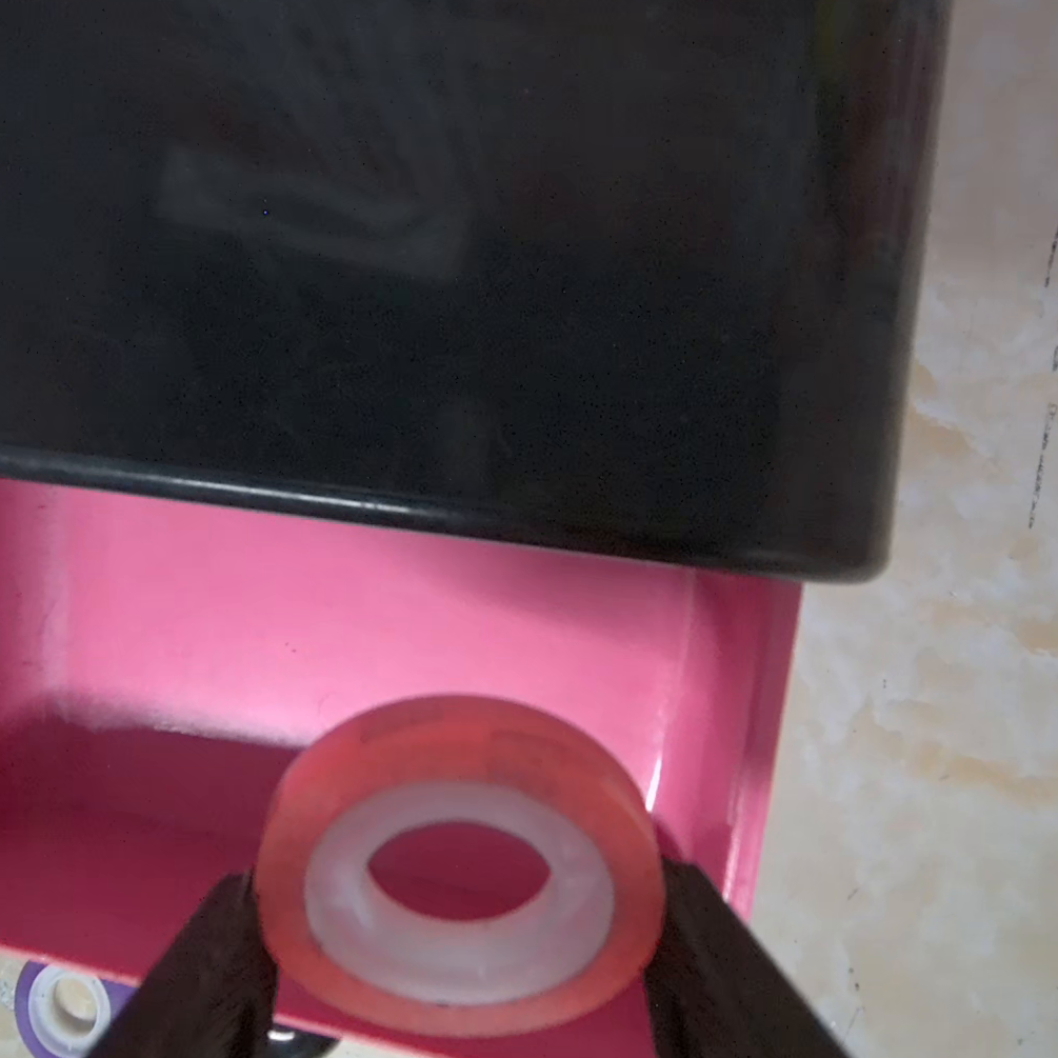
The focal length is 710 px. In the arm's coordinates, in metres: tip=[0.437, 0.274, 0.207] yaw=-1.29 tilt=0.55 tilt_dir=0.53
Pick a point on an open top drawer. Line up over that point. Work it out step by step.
Open top drawer: pixel (134, 656)
Spot straight below the gripper: (523, 693)
Offset right in the image ≈ -0.087 m
Offset up in the image ≈ 0.025 m
Image right, in the arm's axes = (cos(yaw), sin(yaw)) = (cos(-1.29), sin(-1.29)) = (0.277, -0.961)
Image up, in the arm's axes = (-sin(yaw), cos(yaw)) = (0.961, 0.277)
Move = offset right × image right + offset up × image up = -0.087 × (0.277, -0.961) + 0.025 × (0.961, 0.277) = (0.000, 0.091) m
Goal = tip + move = (0.437, 0.274) + (0.000, 0.091) = (0.437, 0.365) m
Length of the move = √(0.000² + 0.091²) = 0.091 m
Lined up before the move (within 0.02 m)? 0.091 ≥ 0.02, so no
